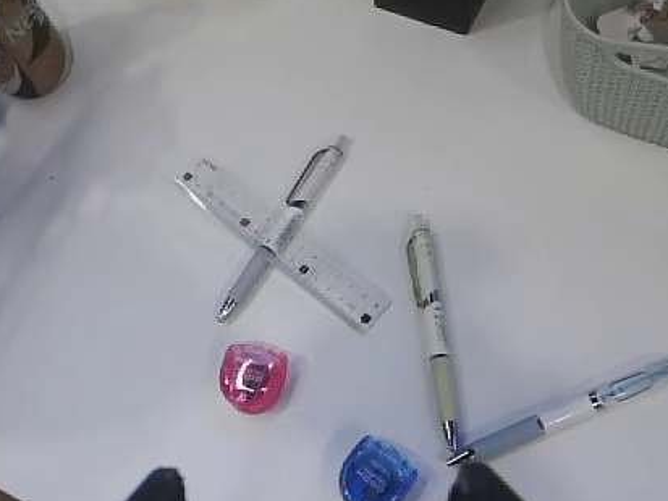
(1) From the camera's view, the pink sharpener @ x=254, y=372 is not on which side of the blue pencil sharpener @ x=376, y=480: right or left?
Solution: Right.
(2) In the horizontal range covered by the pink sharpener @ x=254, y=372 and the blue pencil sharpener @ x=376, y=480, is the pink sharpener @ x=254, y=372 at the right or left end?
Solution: Left.
